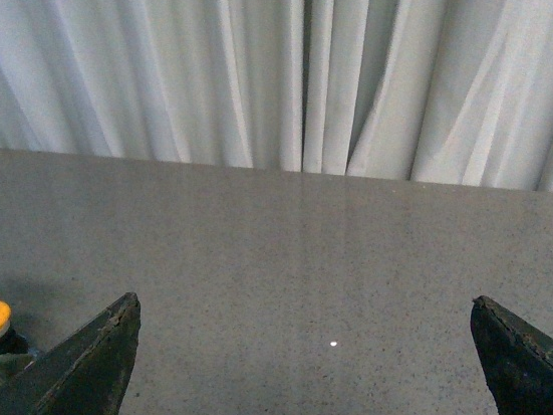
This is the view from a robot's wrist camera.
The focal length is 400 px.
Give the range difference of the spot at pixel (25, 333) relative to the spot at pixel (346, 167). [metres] -0.265 metres
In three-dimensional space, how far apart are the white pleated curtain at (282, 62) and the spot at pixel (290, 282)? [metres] 0.328 metres
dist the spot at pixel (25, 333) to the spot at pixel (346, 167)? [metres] 0.490 metres
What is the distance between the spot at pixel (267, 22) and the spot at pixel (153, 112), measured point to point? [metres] 0.249 metres
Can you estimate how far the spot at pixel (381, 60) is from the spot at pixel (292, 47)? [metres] 0.124 metres
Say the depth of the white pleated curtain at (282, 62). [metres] 0.588 metres
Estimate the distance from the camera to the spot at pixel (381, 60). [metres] 0.545 metres
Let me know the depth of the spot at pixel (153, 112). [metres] 0.687 metres
